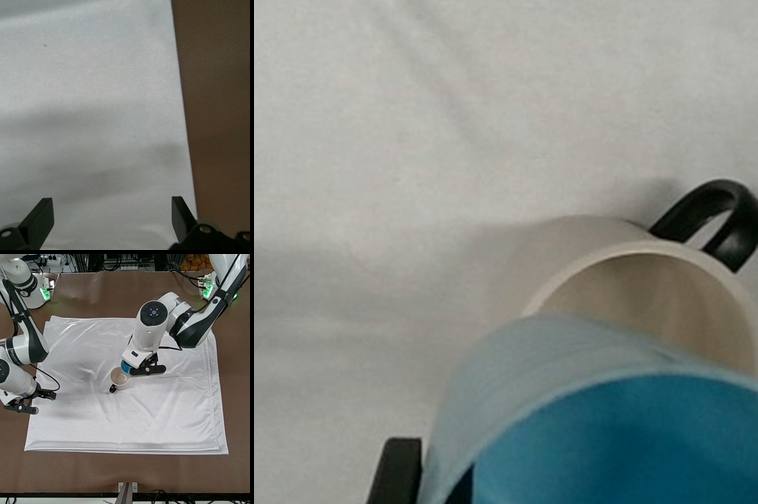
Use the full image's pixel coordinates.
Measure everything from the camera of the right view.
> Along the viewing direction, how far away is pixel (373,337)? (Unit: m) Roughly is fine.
0.36
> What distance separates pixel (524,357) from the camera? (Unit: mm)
172
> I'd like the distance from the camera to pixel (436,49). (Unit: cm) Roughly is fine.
34
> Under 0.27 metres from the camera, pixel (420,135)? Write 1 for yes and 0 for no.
0
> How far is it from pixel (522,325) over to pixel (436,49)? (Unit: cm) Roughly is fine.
16
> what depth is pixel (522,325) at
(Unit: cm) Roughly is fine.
22
